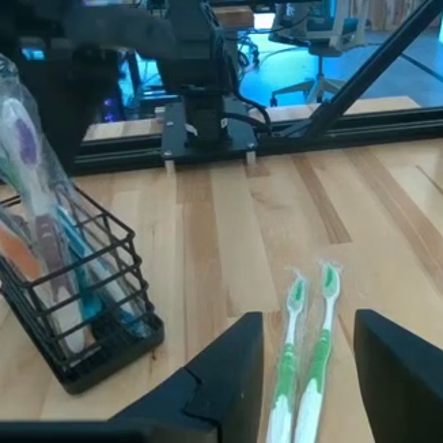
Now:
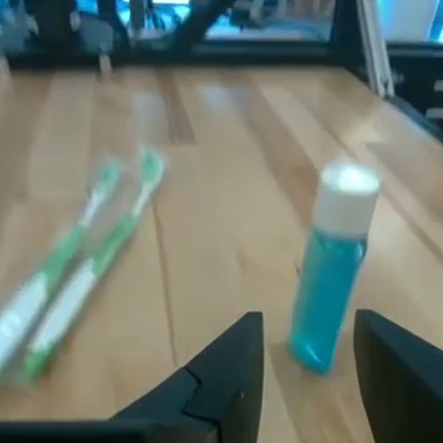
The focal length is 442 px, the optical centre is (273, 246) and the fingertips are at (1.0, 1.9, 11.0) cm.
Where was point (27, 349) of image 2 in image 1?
out of view
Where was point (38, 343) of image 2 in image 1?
out of view
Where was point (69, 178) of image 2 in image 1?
[261, 289]
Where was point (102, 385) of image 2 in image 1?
out of view
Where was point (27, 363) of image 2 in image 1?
out of view
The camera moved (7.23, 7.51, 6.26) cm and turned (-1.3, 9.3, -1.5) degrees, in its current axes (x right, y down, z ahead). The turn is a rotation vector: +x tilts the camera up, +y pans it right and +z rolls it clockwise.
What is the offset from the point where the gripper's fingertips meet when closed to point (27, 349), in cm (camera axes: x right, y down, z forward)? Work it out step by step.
Same point in image 1: out of view, so can't triangulate
Estimated depth ≈ 18.9 cm
Right of the camera = (x - centre x) * depth / focal length = (27 - 273) * 18.9 / 442 = -10.5 cm
Down from the camera = (y - centre y) * depth / focal length = (349 - 246) * 18.9 / 442 = 4.4 cm
Offset = (right, down, depth) - fingertips = (-10.5, 4.4, 18.9) - (1.0, 1.9, 11.0) = (-11.5, 2.5, 7.9) cm
Between the fingers? no
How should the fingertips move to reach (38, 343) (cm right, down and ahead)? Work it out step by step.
Same point in image 1: out of view, so can't triangulate
Estimated depth ≈ 19.0 cm
Right of the camera = (x - centre x) * depth / focal length = (38 - 273) * 19.0 / 442 = -10.1 cm
Down from the camera = (y - centre y) * depth / focal length = (343 - 246) * 19.0 / 442 = 4.2 cm
Offset = (right, down, depth) - fingertips = (-10.1, 4.2, 19.0) - (1.0, 1.9, 11.0) = (-11.1, 2.3, 8.0) cm
Between the fingers? no
